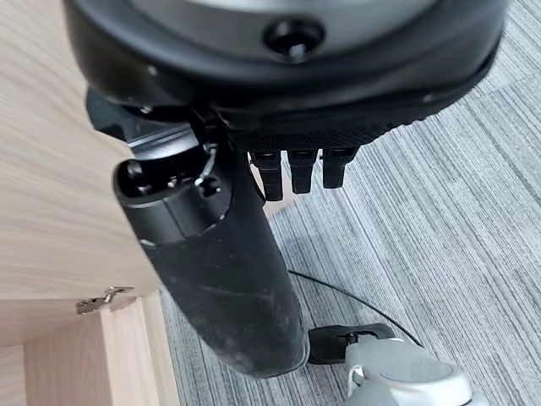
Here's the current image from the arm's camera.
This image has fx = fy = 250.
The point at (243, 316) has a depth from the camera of 87 millimeters.
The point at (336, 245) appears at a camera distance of 601 millimeters.
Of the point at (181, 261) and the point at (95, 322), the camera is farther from the point at (95, 322).
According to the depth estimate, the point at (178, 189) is 61 millimeters from the camera.
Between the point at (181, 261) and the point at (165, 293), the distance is 646 millimeters.
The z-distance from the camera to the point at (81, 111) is 202 millimeters.
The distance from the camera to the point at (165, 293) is 639 millimeters.
